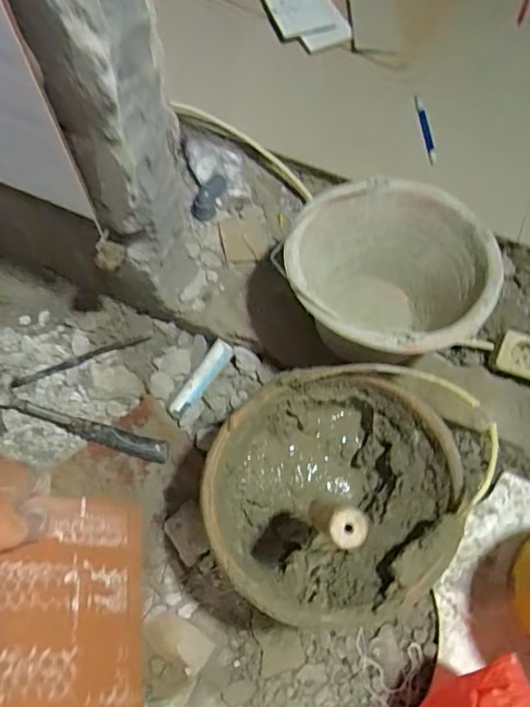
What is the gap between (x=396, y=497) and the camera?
0.599 m

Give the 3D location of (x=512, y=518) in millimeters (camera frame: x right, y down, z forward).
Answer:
(335, 223, 713)

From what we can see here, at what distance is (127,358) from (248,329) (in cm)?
20.1

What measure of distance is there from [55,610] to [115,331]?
0.473 meters

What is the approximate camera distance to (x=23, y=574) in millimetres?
438

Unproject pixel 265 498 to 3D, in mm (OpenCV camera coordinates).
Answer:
(0, 173, 627)

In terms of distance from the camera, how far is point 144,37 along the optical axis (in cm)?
45.7

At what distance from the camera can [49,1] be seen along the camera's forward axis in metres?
0.363

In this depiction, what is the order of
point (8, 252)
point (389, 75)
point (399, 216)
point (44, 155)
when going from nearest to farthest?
point (44, 155) → point (399, 216) → point (8, 252) → point (389, 75)

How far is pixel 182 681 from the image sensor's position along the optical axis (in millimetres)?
697

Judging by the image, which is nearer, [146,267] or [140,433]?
[146,267]

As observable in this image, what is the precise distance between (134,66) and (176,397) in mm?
462

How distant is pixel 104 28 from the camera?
385mm

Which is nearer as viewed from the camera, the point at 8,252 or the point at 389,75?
the point at 8,252

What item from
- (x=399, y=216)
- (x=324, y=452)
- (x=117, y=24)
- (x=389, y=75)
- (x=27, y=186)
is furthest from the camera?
(x=389, y=75)

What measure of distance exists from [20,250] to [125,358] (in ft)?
0.780

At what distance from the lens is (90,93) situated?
43.3cm

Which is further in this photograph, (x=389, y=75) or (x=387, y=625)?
(x=389, y=75)

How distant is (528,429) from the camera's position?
0.749 meters

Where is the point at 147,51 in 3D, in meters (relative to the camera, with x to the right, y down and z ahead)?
(-0.105, -0.270, 0.471)

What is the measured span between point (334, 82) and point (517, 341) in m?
0.555

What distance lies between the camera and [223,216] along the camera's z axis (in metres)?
0.841

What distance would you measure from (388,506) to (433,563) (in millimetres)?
80
